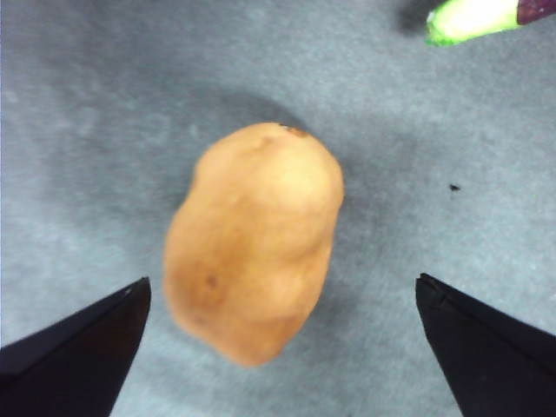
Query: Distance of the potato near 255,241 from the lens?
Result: 13.2 centimeters.
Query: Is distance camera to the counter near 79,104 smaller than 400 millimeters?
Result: Yes.
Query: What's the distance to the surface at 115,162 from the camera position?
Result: 20.3 centimeters.
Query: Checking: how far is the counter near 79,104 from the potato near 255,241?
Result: 13.3 centimeters.
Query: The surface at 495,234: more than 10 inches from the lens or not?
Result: No.
